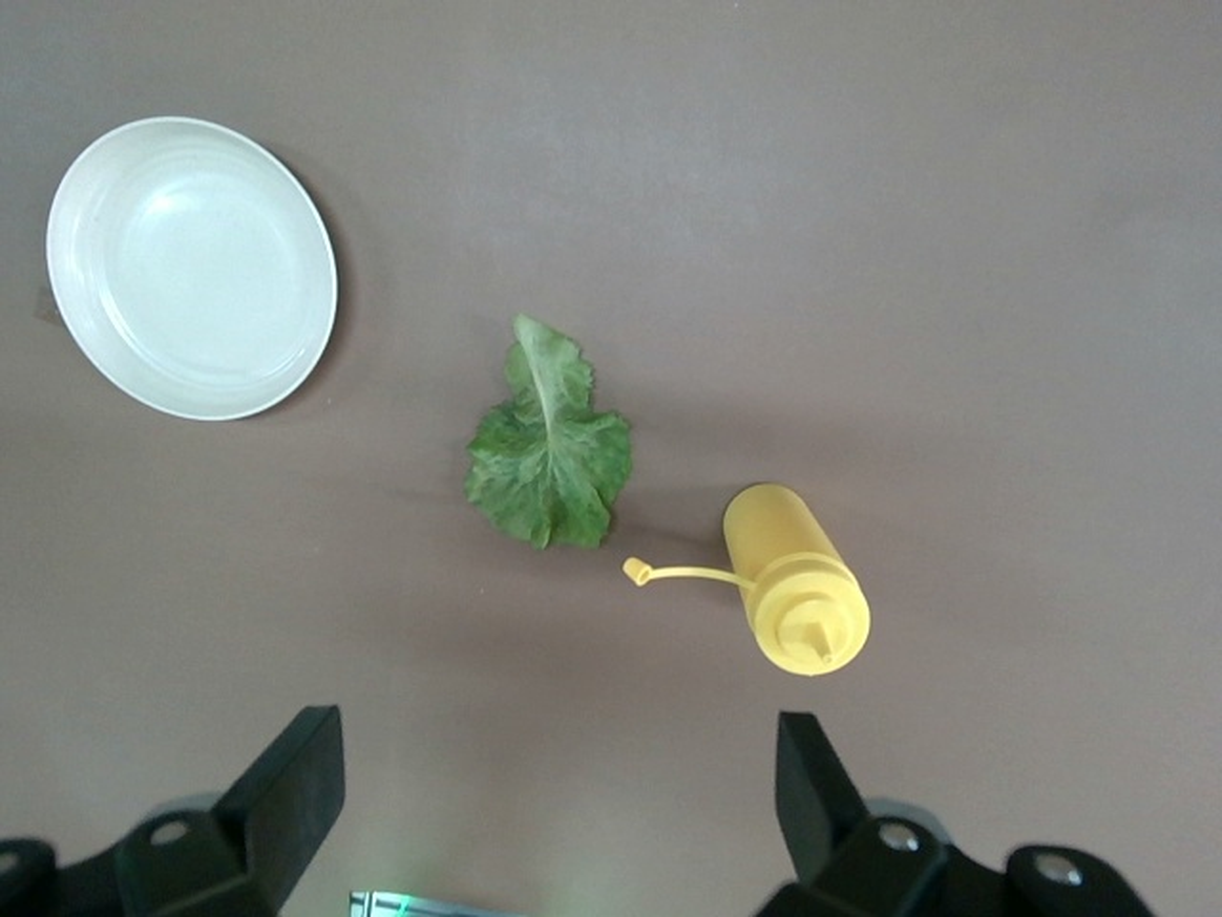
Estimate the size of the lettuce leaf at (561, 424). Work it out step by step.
Physical size: about 14.0 cm
Opposite edges: (519, 538), (585, 361)
Size in pixels = sqrt((585 - 519)^2 + (538 - 361)^2) = 189 px
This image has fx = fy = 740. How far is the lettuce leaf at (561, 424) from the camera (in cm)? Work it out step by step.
Depth = focal length * physical size / size in pixels = 740 * 14.0 / 189 = 54.8 cm
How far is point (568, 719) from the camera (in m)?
0.60
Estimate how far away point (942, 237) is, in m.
0.49
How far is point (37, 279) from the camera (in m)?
0.53
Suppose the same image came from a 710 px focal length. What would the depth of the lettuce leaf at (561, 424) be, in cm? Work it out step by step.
Depth = focal length * physical size / size in pixels = 710 * 14.0 / 189 = 52.6 cm
